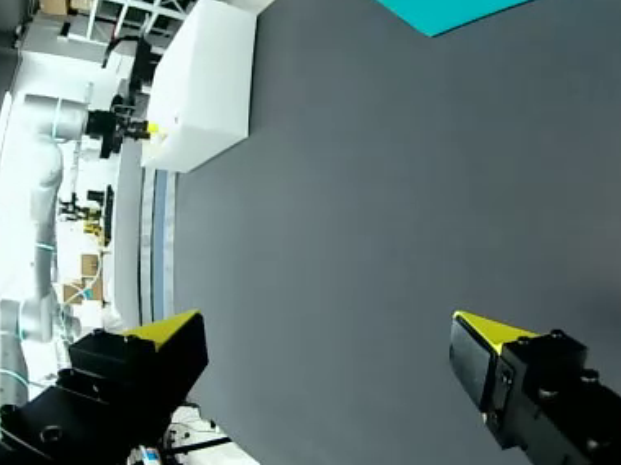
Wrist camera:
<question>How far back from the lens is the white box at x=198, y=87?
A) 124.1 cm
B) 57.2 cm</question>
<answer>B)</answer>
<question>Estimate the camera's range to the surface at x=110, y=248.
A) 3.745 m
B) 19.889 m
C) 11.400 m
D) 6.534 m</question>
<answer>A)</answer>
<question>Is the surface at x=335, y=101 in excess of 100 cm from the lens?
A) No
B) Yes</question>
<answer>A)</answer>
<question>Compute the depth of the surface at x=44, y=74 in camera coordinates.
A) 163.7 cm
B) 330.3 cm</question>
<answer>B)</answer>
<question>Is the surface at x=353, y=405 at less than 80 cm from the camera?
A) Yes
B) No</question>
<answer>A)</answer>
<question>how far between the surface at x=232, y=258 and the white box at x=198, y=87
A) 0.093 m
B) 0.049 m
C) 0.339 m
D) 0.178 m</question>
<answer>C)</answer>
